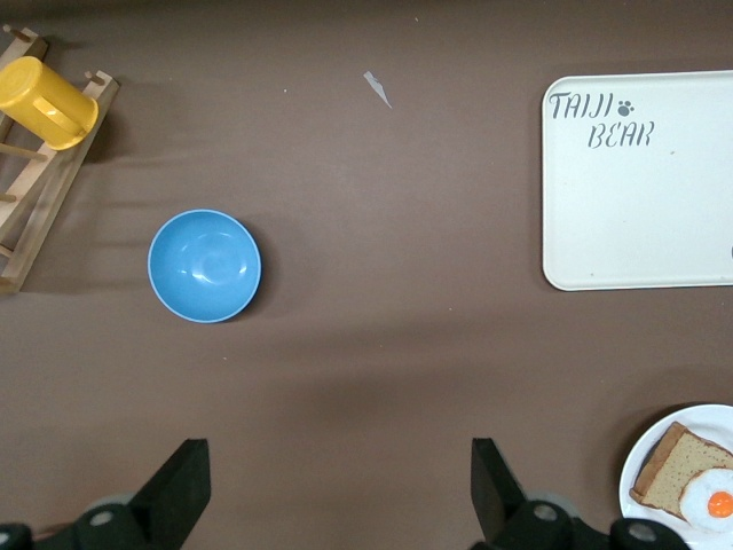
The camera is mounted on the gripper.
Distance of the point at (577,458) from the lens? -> 0.588 m.
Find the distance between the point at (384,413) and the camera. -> 0.585 m.
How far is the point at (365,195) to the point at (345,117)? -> 0.100 m.
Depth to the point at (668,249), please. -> 0.561 m.
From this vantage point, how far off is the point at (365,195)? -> 0.562 m.
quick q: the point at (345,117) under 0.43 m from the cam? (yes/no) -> No.
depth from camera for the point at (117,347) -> 0.582 m.
